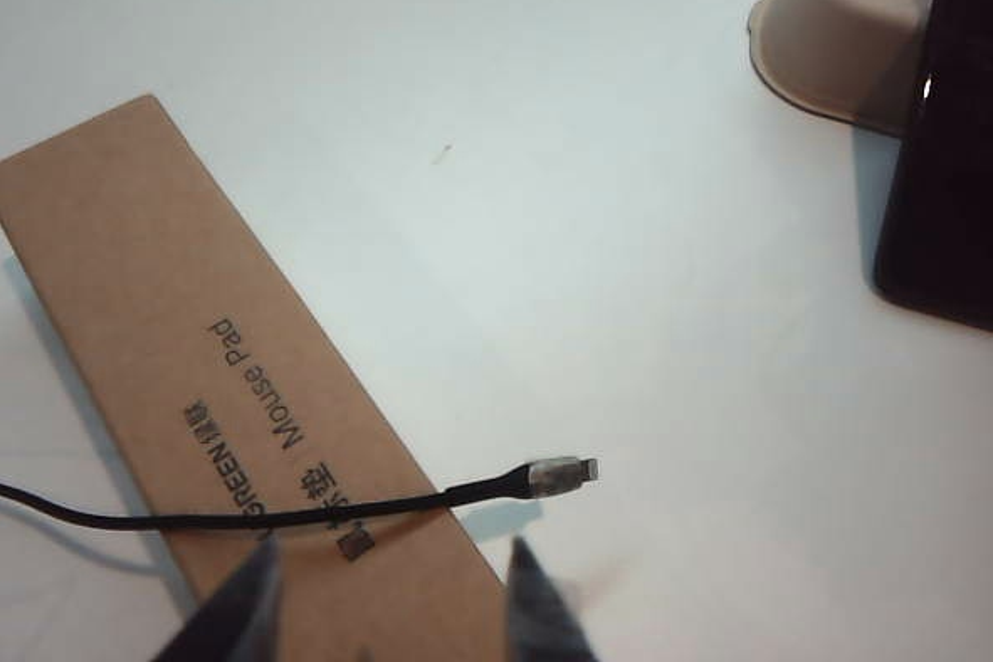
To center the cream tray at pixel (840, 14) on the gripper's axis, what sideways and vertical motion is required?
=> Right by 181 mm, up by 6 mm.
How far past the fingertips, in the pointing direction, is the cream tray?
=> 309 mm.
